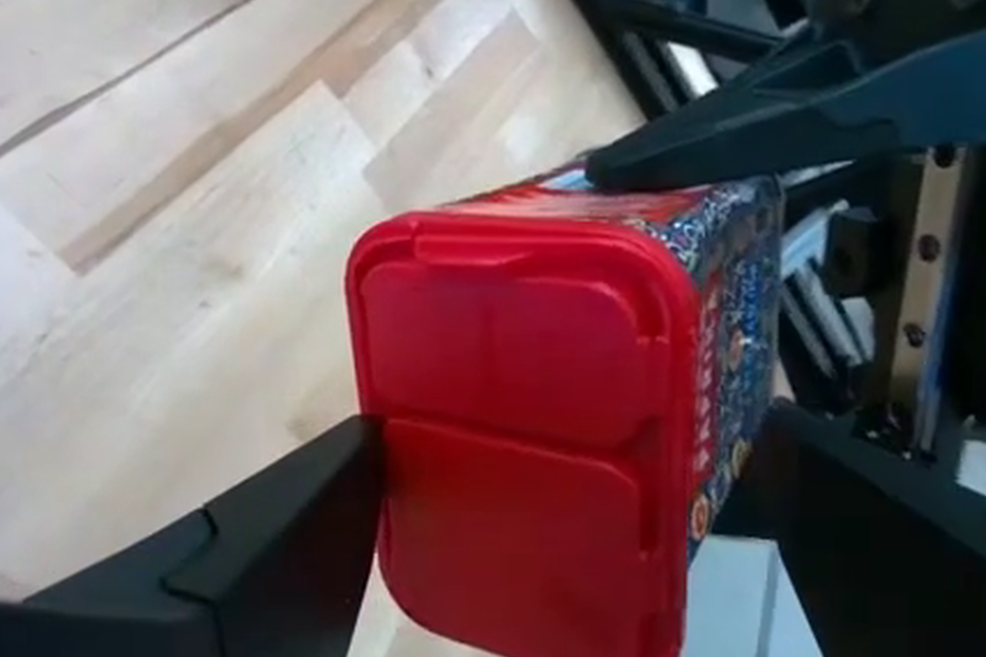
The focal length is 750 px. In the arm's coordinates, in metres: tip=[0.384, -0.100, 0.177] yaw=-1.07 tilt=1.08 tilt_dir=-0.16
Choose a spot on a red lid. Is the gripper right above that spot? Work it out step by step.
Red lid: at (514, 469)
Where the gripper would land: (577, 441)
Offset right in the image ≈ -0.015 m
Offset up in the image ≈ -0.007 m
Image right, in the arm's axes = (cos(yaw), sin(yaw)) = (cos(-1.07), sin(-1.07)) = (0.480, -0.877)
Image up, in the arm's axes = (-sin(yaw), cos(yaw)) = (0.877, 0.480)
Move = offset right · image right + offset up · image up = -0.015 · (0.480, -0.877) + (-0.007) · (0.877, 0.480) = (-0.013, 0.010) m
Target = tip + move = (0.384, -0.100) + (-0.013, 0.010) = (0.371, -0.090) m
Length of the move = √((-0.013)² + 0.010²) = 0.016 m
Lined up (within 0.02 m)? 0.016 < 0.02, so yes
